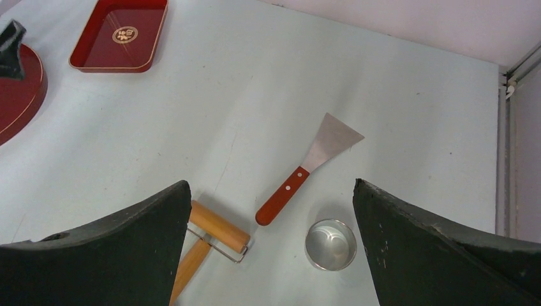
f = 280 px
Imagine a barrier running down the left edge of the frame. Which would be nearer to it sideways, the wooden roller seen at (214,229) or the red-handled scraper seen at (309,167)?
the wooden roller

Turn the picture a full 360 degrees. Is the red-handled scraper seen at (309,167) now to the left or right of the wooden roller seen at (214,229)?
right

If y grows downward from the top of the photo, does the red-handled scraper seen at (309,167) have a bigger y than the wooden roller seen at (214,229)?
no

